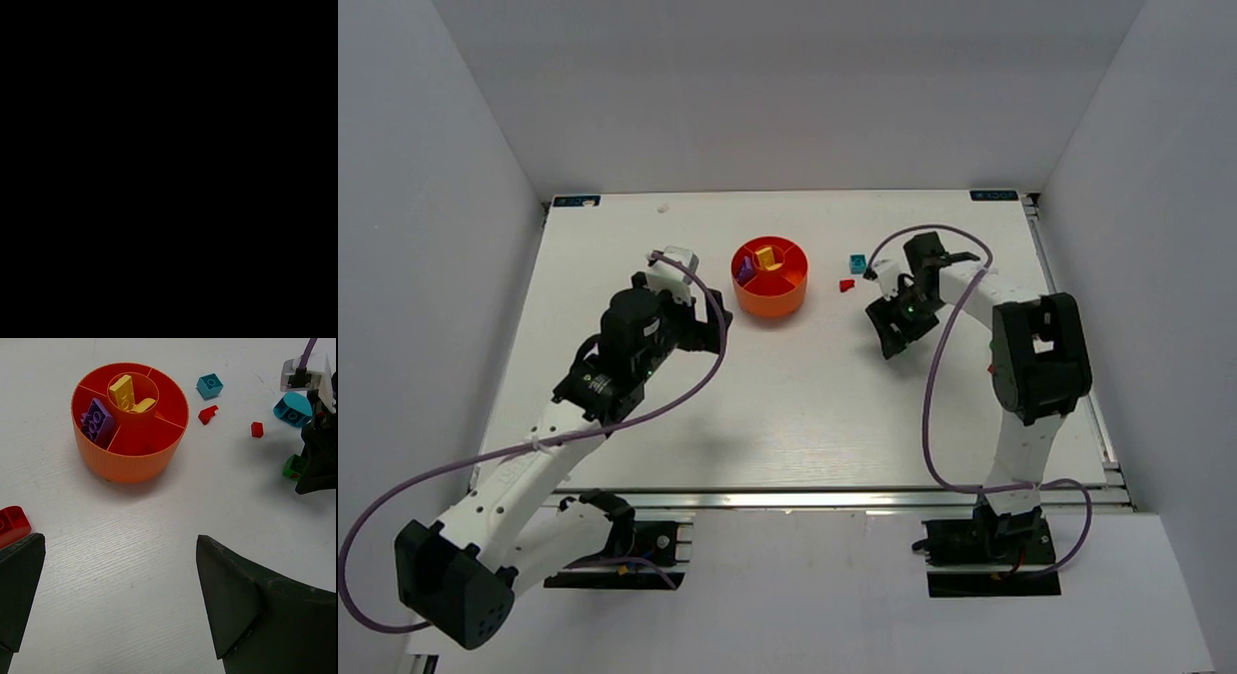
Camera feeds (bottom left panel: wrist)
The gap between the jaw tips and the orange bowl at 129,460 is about 0.197 meters.
